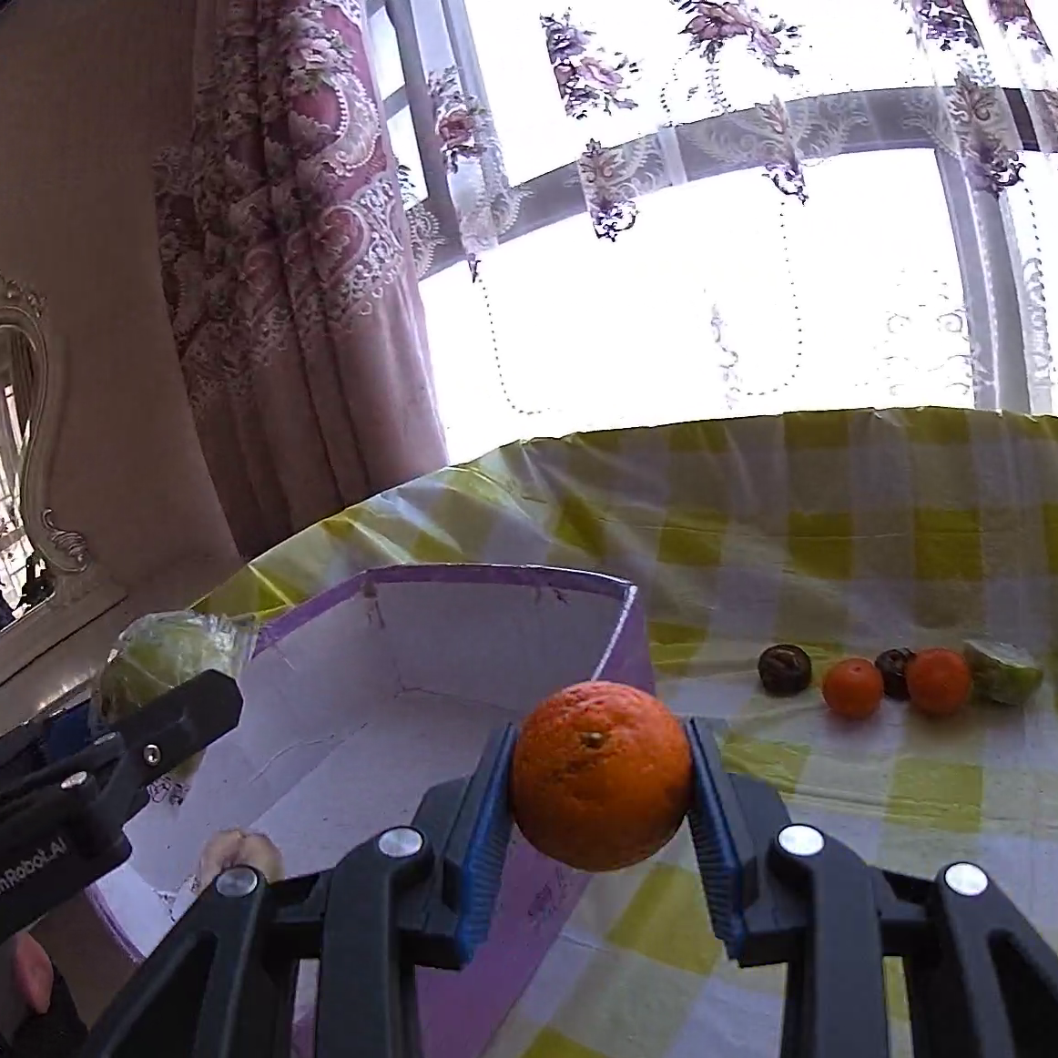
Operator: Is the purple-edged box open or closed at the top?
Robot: The box is open at the top.
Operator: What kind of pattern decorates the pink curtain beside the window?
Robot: A floral pattern with scrollwork
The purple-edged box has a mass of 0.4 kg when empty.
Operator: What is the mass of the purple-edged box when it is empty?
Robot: The empty box has a mass of 0.4 kg.
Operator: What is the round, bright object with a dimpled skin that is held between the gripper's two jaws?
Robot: It is an orange citrus fruit.
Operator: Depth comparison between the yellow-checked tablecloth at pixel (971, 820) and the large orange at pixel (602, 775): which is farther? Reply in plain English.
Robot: The yellow-checked tablecloth sits farther back.
